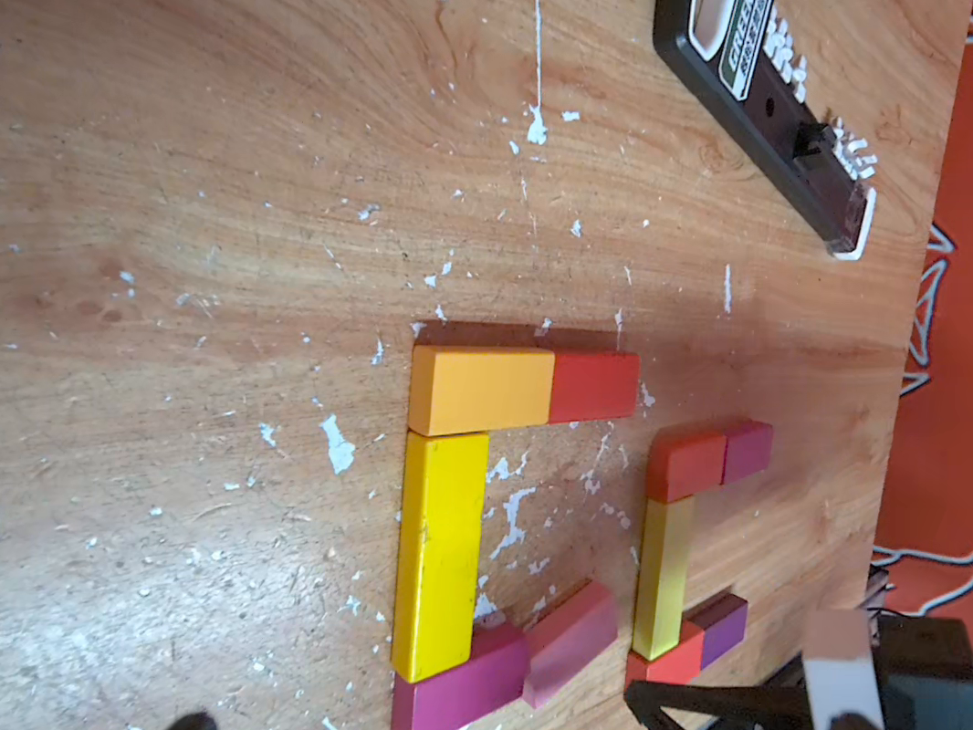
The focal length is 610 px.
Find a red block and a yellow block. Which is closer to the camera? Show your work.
Red block: pixel (591, 378), depth ≈ 27.5 cm
Yellow block: pixel (445, 462), depth ≈ 22.8 cm
Depths: 22.8 < 27.5
Closer to the camera: yellow block
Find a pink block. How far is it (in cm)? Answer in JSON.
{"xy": [579, 629], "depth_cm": 30.7}
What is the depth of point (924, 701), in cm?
19.2
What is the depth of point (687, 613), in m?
0.403
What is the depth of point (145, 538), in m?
0.175
